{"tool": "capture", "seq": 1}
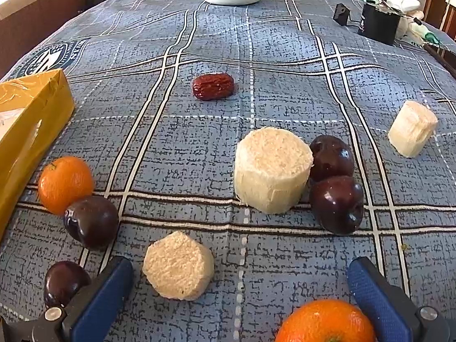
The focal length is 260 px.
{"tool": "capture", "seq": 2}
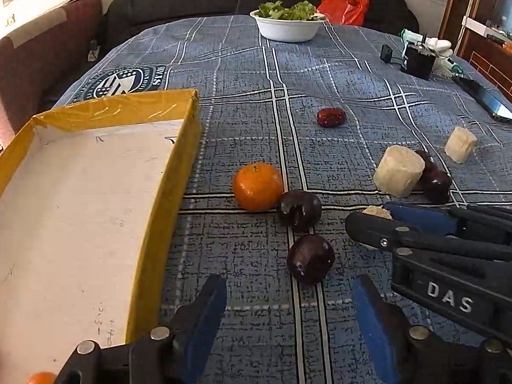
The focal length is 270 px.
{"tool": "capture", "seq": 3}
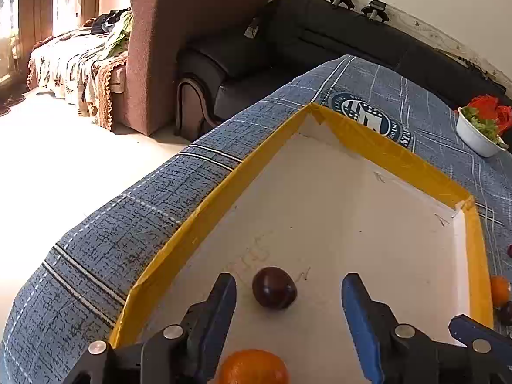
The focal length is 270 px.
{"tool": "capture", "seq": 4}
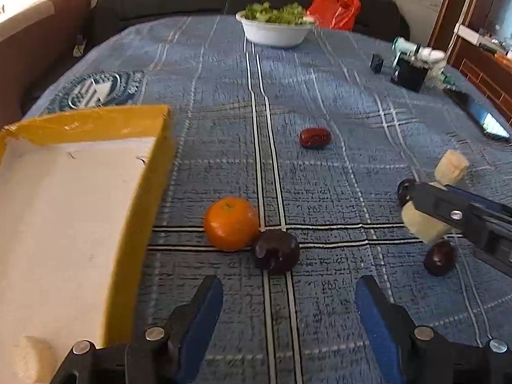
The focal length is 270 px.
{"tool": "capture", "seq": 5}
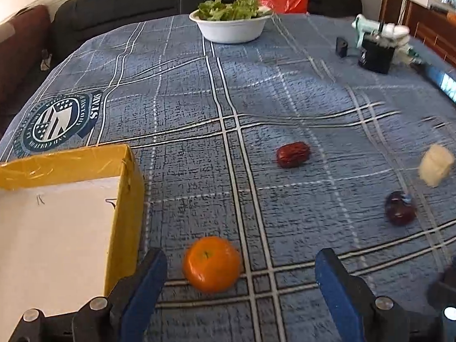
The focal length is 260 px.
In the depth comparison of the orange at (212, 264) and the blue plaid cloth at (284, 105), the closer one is the orange.
